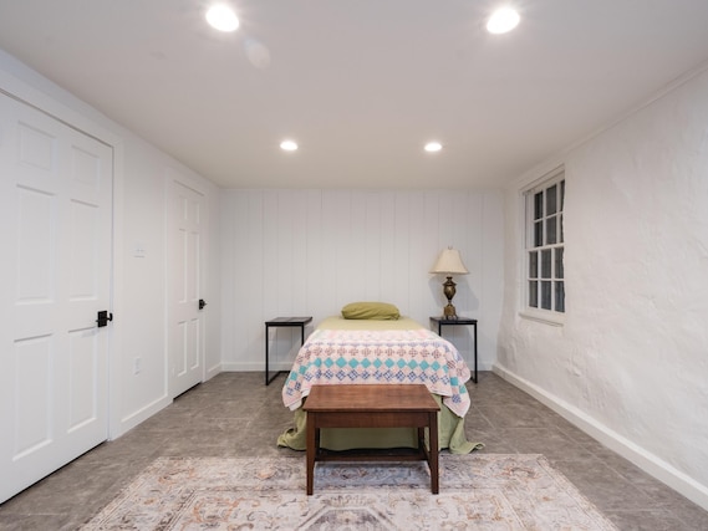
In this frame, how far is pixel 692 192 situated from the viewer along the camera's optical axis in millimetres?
1837

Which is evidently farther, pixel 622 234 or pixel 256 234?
pixel 256 234

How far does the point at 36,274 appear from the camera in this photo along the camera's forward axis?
1845mm

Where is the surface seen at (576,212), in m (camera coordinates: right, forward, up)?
(1.78, 2.81, 0.43)

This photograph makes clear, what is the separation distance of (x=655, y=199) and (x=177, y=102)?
293cm

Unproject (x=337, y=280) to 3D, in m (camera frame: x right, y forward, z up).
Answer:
(-0.20, 4.29, -0.19)

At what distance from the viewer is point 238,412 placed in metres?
2.94

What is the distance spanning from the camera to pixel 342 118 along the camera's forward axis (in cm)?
236

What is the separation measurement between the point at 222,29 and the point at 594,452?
3.19 meters

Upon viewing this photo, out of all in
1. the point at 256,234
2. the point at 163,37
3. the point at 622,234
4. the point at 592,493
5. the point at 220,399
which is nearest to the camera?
the point at 163,37

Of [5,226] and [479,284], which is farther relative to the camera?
[479,284]

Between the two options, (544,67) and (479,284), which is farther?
(479,284)

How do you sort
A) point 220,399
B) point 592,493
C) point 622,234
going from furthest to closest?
1. point 220,399
2. point 622,234
3. point 592,493

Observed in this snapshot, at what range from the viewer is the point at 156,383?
9.52 ft

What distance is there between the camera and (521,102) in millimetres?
2153

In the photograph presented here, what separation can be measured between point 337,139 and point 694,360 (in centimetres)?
256

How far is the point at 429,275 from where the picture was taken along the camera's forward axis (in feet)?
14.1

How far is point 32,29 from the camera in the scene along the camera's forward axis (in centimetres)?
151

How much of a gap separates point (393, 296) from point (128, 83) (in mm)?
3251

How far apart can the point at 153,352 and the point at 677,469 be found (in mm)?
3558

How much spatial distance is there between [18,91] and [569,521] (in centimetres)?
341

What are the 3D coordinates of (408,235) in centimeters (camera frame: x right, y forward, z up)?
(67, 431, 37)

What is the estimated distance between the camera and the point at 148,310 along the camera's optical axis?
2.79 metres
